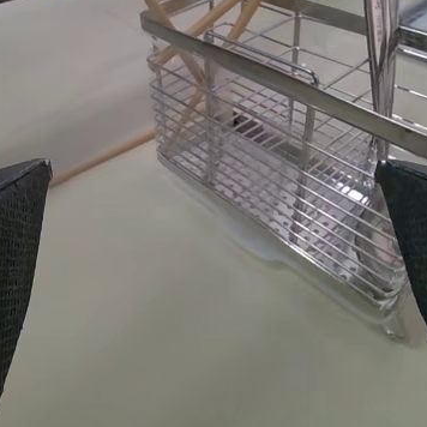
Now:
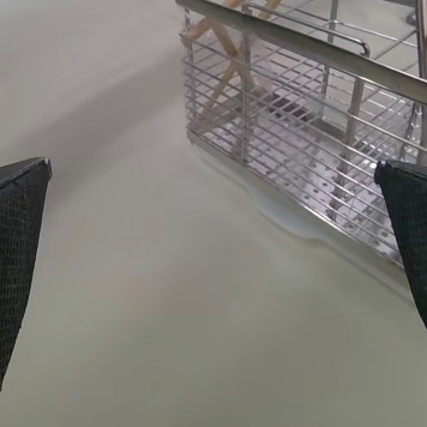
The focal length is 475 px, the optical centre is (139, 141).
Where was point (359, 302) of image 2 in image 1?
[319, 326]
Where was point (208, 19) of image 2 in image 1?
[173, 46]
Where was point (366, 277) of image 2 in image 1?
[327, 301]
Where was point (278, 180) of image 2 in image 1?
[244, 204]
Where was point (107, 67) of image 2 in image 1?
[84, 89]
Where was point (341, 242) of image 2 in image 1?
[303, 266]
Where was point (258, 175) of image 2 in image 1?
[224, 198]
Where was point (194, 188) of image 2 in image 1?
[163, 211]
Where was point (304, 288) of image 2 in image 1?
[266, 311]
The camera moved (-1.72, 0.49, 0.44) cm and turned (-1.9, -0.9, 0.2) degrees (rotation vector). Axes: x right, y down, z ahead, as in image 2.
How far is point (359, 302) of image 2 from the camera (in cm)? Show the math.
Match in image 1: (319, 326)
Lens distortion: small
With the camera's turn undone = (319, 326) rotated by (1.9, 0.9, -0.2) degrees = (326, 309)
Parallax in x = 326 − 359 = -33 px
Pixels from centre = 326 − 139 = 187 px
Depth = (focal length × move right − pixels from centre × move ahead) / parallax = (475 × (-1.72) − 187 × 0.44) / (-33) = (-817 − 82.28) / (-33) = -899.28 / (-33) = 27.3 cm
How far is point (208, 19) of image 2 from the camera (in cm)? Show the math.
Match in image 1: (173, 46)
Lens distortion: small
With the camera's turn undone = (173, 46) rotated by (1.9, 0.9, -0.2) degrees = (180, 29)
Parallax in x = 180 − 208 = -28 px
Pixels from centre = 180 − 139 = 41 px
Depth = (focal length × move right − pixels from centre × move ahead) / parallax = (475 × (-1.72) − 41 × 0.44) / (-28) = (-817 − 18.04) / (-28) = -835.04 / (-28) = 29.8 cm
